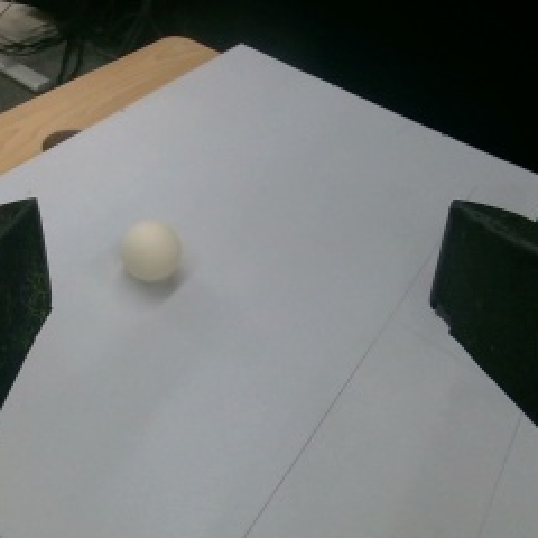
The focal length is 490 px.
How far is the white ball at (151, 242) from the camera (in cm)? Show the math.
Physical size ≈ 3.8 cm
Endpoints: (151, 220), (151, 281)
Apparent size = 281 - 220 = 61 px
Depth = focal length · physical size / apparent size = 490 · 3.8 / 61 = 30.5 cm
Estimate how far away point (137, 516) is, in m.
0.233
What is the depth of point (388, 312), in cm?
33.1
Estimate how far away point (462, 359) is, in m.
0.311
